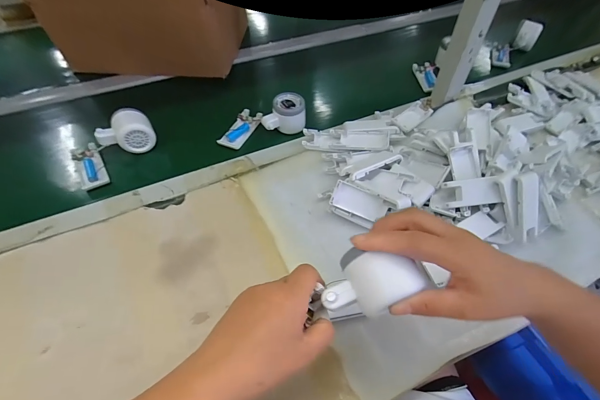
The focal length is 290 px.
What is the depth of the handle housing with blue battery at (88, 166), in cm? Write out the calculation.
Endpoints: (88, 143), (104, 185)
Real size ≈ 7.6 cm
Size in the image = sqrt((104 - 88)^2 + (185 - 143)^2) = 45 px
Depth = focal length * real size / size in the image = 290 * 7.6 / 45 = 49.0 cm
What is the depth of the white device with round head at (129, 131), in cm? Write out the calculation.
Endpoints: (94, 132), (155, 132)
Real size ≈ 10.6 cm
Size in the image = 155 - 94 = 61 px
Depth = focal length * real size / size in the image = 290 * 10.6 / 61 = 50.4 cm
